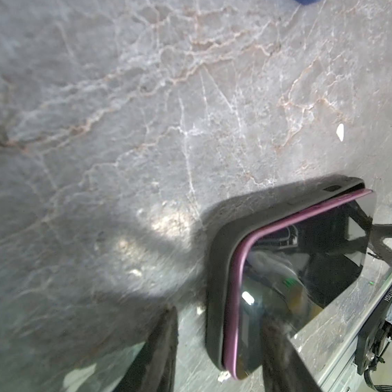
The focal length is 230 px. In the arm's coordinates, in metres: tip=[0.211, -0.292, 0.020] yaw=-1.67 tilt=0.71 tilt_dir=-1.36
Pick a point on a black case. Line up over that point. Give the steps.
Black case: at (220, 269)
Going straight down, the gripper lands at: (195, 303)
Offset right in the picture ~ 0.006 m
Offset up in the picture ~ 0.018 m
Picture right, in the arm's axes = (cos(yaw), sin(yaw)) = (cos(-1.67), sin(-1.67)) = (-0.099, -0.995)
Picture up, in the arm's axes = (-sin(yaw), cos(yaw)) = (0.995, -0.099)
Move = offset right * picture right + offset up * picture up = 0.006 * (-0.099, -0.995) + 0.018 * (0.995, -0.099) = (0.017, -0.008) m
Goal = tip + move = (0.211, -0.292) + (0.017, -0.008) = (0.228, -0.300) m
Distance to move = sqrt(0.017**2 + (-0.008)**2) = 0.019 m
Lined up to begin with (within 0.02 m)? 0.019 < 0.02, so yes
